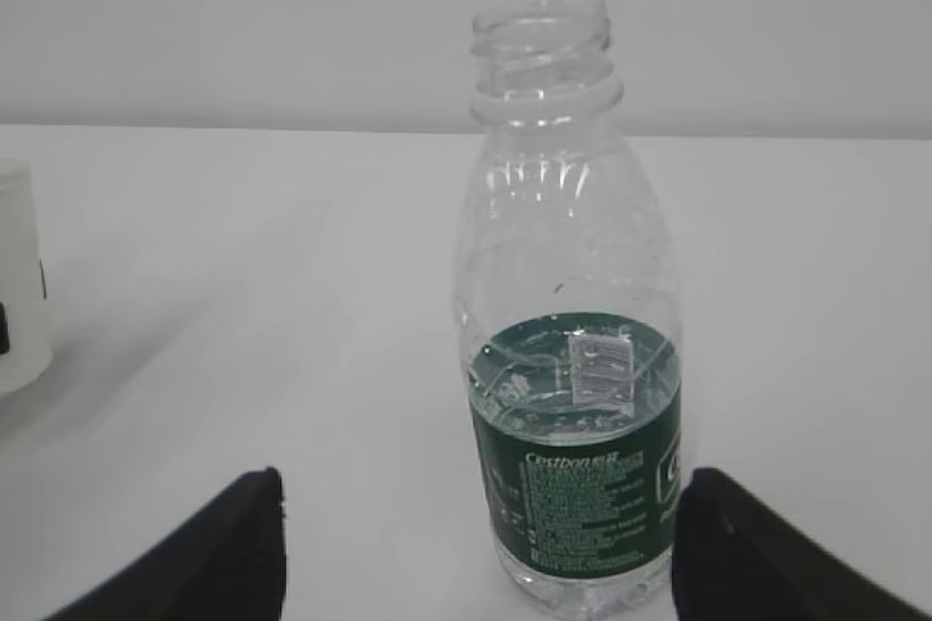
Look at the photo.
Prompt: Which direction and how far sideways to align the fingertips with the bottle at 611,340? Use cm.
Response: Estimate: 3.5 centimetres right.

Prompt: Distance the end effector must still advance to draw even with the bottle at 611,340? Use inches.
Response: Close to 2.6 inches.

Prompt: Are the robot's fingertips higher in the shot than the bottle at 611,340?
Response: No.

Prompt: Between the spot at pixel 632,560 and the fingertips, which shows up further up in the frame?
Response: The fingertips are further up in the frame.

